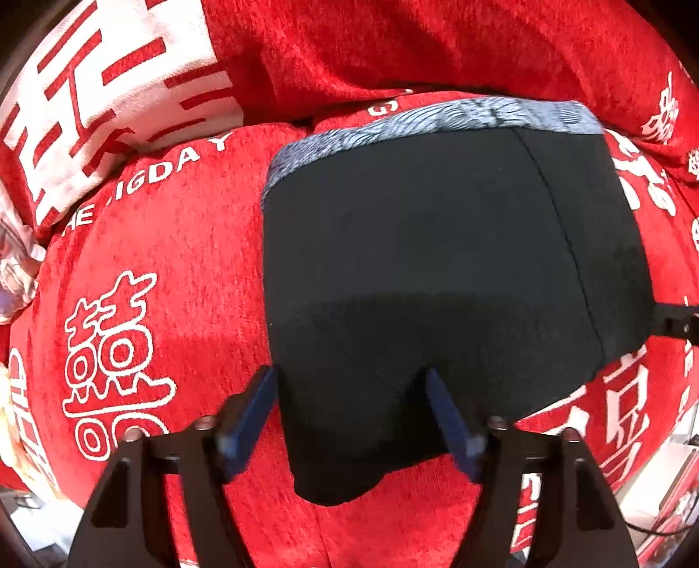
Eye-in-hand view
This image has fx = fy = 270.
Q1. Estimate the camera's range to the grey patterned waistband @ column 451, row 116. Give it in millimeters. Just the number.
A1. 125

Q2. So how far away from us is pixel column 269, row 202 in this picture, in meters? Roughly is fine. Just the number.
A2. 0.14

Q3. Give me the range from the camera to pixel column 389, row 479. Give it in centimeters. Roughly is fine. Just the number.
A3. 15

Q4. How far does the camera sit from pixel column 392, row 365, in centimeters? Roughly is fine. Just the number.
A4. 11

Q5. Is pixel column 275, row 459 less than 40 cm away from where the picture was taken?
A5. yes

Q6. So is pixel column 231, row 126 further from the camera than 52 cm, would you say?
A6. no

